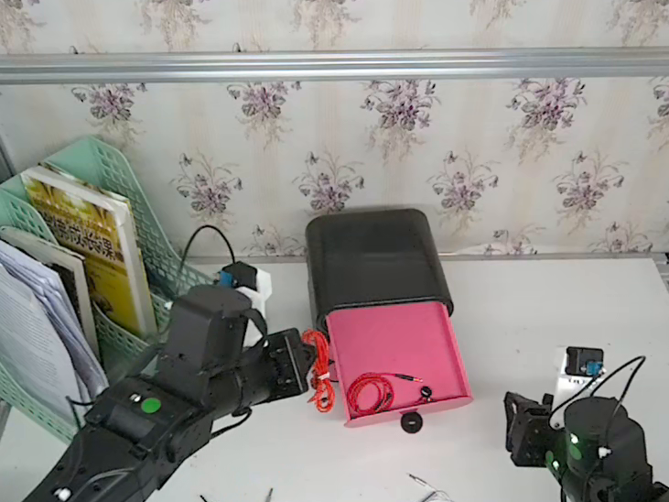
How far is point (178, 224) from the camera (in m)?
1.212
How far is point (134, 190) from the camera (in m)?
1.042
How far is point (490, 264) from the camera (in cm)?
124.6
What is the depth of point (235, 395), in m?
0.622
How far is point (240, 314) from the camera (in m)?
0.577
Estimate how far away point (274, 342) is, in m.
0.668
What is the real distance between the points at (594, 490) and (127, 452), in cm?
41.2
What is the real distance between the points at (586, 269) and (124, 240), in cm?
81.5
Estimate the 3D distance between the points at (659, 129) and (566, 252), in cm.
27.3
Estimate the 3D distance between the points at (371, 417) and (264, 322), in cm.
32.9
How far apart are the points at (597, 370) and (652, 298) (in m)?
0.608
